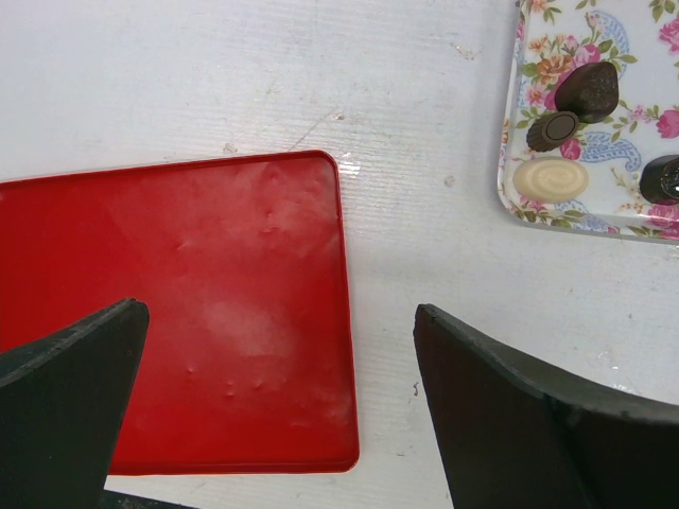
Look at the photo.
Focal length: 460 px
Query: Mirror this picture across its horizontal midline: is the red lid now right or left of centre?
Result: left
Query: Where should a text box go to avoid covering the flower-patterned tray near (672, 41), right or left?
Result: left
Query: As a diptych made by cutting this image in two, which panel omits the part of the flower-patterned tray near (672, 41), right or left?
Result: left
Query: Annotating this image, I draw a line starting at the red lid and ending at the gripper. Does it head right or left?
Result: right
